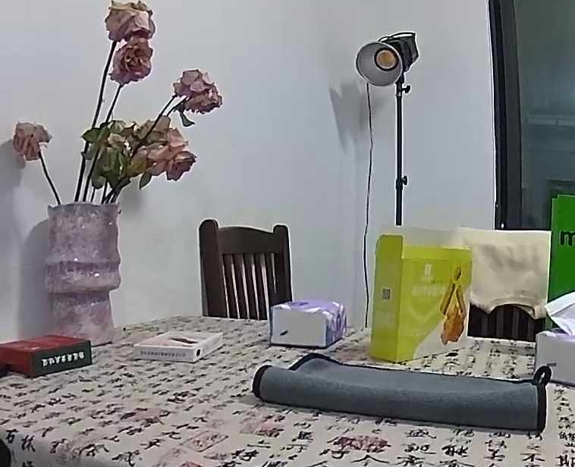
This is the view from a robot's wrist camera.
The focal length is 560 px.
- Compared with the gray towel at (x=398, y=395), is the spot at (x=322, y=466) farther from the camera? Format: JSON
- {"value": false}
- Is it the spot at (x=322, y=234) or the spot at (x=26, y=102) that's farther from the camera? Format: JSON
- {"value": "spot at (x=322, y=234)"}
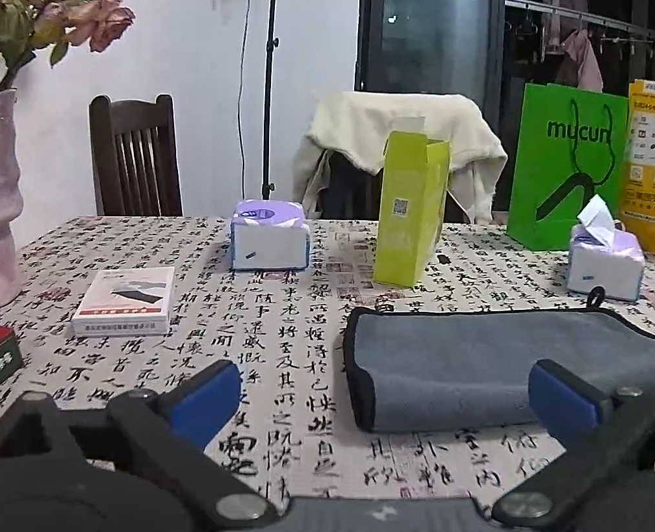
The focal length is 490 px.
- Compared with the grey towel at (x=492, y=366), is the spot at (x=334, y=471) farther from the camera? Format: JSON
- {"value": false}
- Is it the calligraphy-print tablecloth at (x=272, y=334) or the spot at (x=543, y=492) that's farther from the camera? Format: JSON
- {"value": "calligraphy-print tablecloth at (x=272, y=334)"}
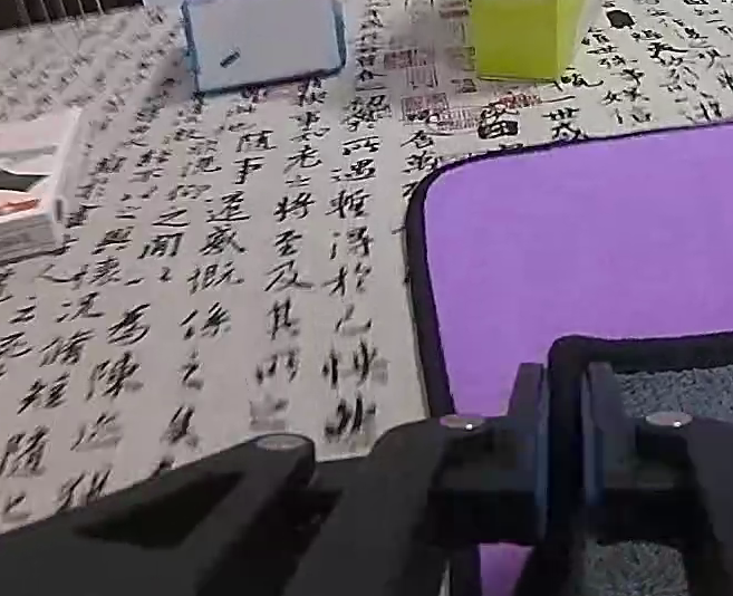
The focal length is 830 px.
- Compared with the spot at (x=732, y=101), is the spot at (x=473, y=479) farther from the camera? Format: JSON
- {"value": false}
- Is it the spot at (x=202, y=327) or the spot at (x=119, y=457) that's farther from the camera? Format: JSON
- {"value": "spot at (x=202, y=327)"}
